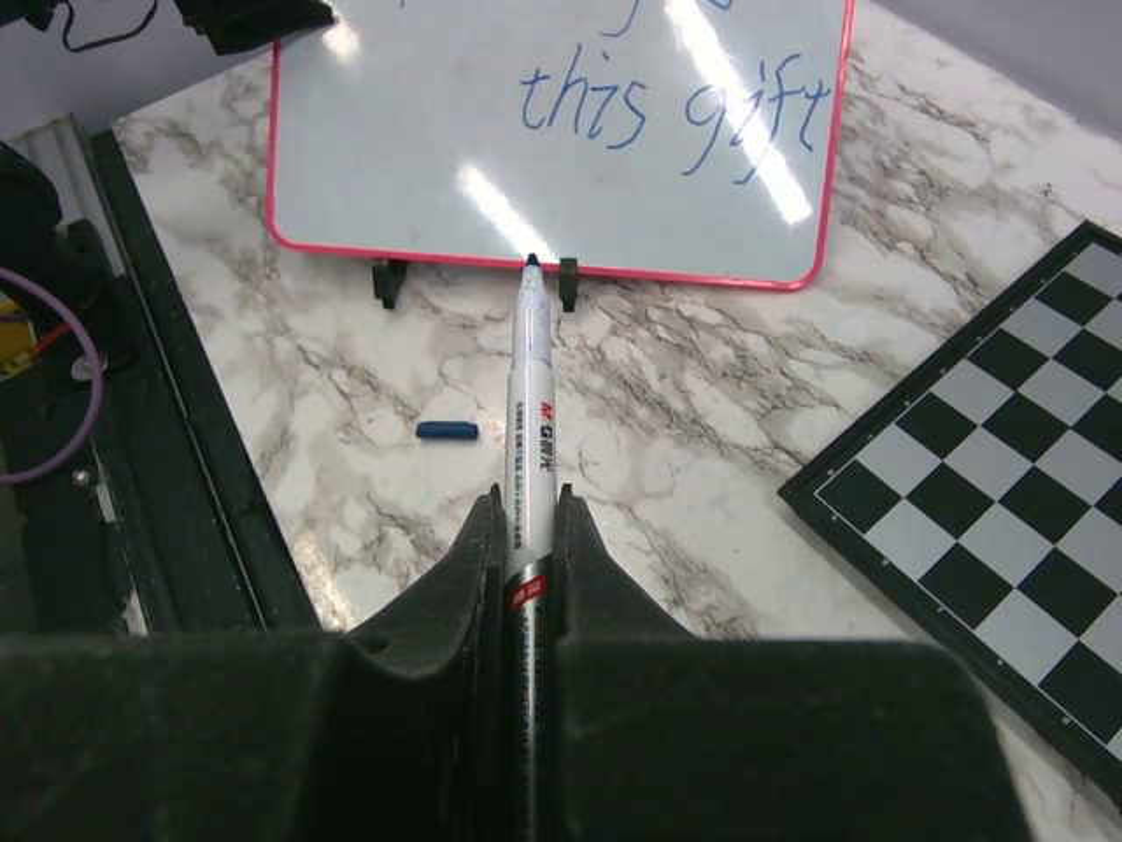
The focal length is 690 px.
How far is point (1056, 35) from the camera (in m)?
0.559
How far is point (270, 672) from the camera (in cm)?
3.2
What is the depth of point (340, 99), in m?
0.495
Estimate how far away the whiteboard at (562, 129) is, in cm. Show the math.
Physical span ≈ 40.8 cm
Endpoints: (273, 115), (835, 144)
Span in the image = sqrt((835 - 273)^2 + (144 - 115)^2) = 563 px
Distance = focal length * physical span / span in the image = 690 * 40.8 / 563 = 50.0 cm
